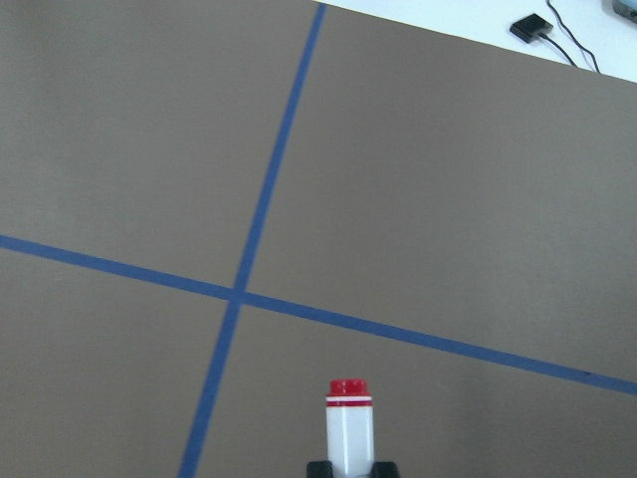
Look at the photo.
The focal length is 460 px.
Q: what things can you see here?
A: there's a white cylindrical object with a red end, dark gripper tips, blue lines on a grey-brown surface, and a small black device with a cable.
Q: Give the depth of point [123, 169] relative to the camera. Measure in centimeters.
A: 41.9
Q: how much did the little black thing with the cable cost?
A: i can't tell its price from a photo.
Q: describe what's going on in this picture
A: a view down at a grey-brown surface crossed by two blue lines, with a white and red cylindrical object by the gripper at the bottom and a black device with a cable near the top right corner.
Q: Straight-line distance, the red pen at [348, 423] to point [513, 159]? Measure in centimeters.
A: 42.3
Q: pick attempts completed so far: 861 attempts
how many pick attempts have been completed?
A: 861 attempts have been completed so far.
